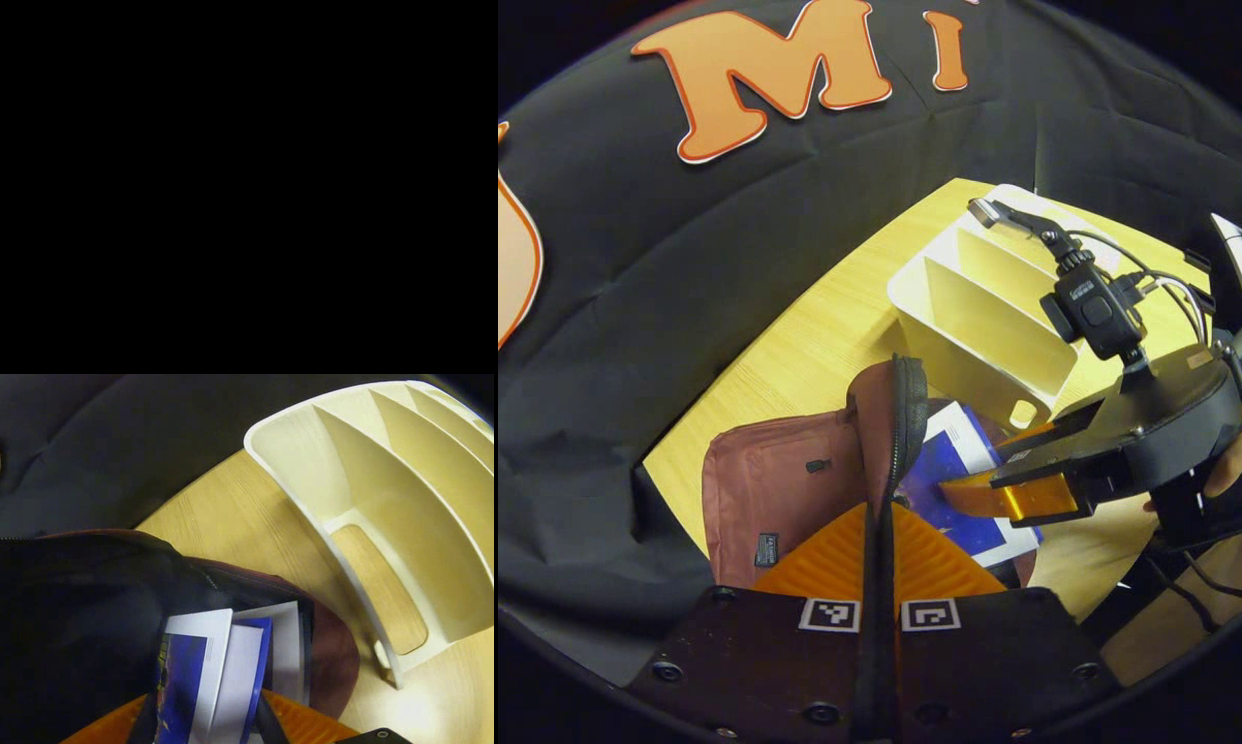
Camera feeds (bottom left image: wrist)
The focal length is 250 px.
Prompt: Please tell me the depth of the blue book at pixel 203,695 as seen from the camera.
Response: roughly 0.105 metres

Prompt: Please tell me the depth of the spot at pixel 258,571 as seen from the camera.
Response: roughly 0.354 metres

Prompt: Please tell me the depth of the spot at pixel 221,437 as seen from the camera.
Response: roughly 0.411 metres

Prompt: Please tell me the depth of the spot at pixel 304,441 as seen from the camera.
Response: roughly 0.197 metres

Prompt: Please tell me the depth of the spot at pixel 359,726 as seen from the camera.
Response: roughly 0.198 metres

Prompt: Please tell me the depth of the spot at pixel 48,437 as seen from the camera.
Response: roughly 0.237 metres

